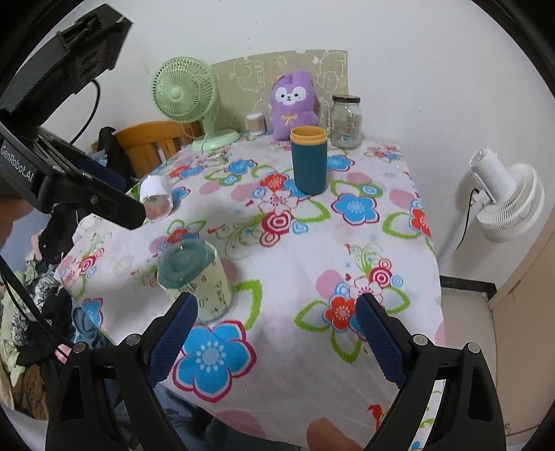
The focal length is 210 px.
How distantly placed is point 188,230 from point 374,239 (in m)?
0.29

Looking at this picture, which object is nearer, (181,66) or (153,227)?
(153,227)

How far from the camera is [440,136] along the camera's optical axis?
1.565 ft

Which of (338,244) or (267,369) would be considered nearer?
(267,369)

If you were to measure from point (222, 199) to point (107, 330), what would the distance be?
0.30 metres

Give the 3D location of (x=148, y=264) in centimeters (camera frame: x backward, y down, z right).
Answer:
(-28.7, 4.3, -19.7)

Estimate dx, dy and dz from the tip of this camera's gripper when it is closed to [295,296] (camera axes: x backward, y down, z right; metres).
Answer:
(-0.099, 0.030, 0.020)

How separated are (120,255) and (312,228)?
1.097 feet

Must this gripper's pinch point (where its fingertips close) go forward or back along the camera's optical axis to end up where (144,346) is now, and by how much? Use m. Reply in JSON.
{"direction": "back", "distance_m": 0.066}

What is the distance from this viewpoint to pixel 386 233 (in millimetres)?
280

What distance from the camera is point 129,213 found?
0.343ft

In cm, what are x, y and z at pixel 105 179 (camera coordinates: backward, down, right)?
(-14.9, -5.4, -16.1)

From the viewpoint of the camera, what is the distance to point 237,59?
52.2cm

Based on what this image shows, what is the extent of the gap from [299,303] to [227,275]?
97 millimetres

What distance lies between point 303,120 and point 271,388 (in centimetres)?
60.1

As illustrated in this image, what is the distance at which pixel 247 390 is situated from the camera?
158 mm

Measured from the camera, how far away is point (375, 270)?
9.37 inches

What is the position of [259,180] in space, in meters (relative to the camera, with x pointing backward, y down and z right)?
(-0.418, -0.114, -0.033)

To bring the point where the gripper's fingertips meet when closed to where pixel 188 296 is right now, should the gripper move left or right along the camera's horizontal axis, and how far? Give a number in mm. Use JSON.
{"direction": "left", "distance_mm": 48}

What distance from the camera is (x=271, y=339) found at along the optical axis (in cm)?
19.5

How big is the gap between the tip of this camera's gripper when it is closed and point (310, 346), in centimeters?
9.5

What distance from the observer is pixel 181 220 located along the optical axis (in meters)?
0.36

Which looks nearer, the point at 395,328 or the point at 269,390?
the point at 395,328

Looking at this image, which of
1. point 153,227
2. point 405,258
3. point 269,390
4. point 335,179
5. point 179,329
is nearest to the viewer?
point 179,329

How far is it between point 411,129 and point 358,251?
21.25 inches

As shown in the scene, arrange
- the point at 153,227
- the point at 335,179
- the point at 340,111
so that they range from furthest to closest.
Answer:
1. the point at 340,111
2. the point at 335,179
3. the point at 153,227

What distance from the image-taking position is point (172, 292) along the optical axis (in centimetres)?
17.2
